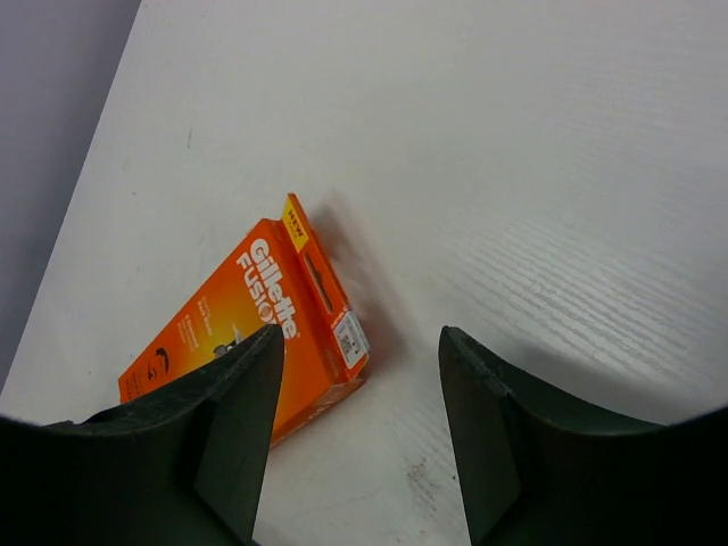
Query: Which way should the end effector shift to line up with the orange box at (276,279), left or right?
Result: left
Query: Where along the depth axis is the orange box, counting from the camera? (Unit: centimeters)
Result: about 22.3 cm
